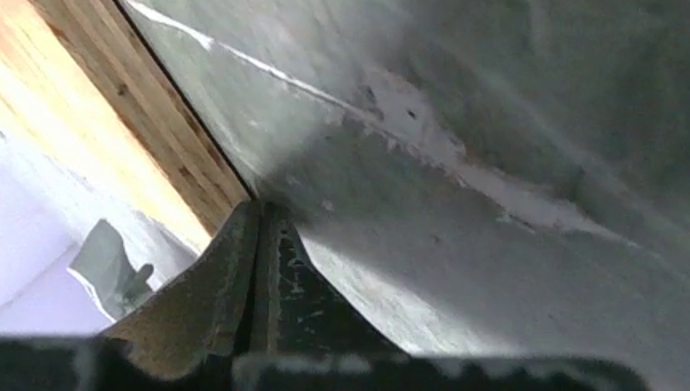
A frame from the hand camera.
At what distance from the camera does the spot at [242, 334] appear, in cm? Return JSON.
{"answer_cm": 8.4}
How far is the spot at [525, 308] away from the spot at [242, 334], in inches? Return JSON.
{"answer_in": 1.6}
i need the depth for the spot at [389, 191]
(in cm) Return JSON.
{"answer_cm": 9.8}
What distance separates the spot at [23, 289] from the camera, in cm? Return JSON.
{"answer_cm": 80.2}
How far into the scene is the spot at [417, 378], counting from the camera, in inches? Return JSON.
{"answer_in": 1.3}
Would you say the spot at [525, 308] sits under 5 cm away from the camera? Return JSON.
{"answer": false}
